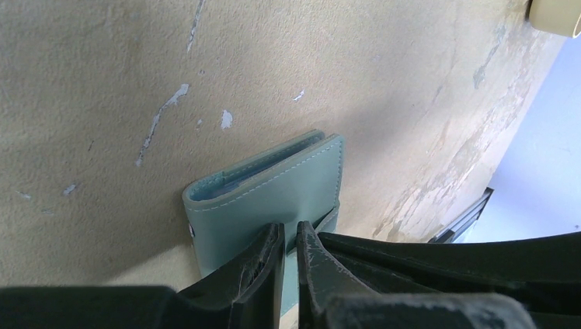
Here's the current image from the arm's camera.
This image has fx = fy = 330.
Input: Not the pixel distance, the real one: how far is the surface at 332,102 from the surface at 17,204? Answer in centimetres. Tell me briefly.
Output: Looks like 12.5 cm.
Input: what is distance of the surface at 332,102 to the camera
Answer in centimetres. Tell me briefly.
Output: 16.4 cm or so.
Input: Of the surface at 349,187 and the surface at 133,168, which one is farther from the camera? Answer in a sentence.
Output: The surface at 349,187 is more distant.
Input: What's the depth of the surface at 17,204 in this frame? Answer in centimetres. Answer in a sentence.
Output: It's about 9.0 cm away.
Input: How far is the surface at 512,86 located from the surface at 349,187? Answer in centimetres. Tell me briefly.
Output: About 32.0 cm apart.
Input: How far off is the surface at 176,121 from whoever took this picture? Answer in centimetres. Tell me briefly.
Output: Maybe 11.1 cm.
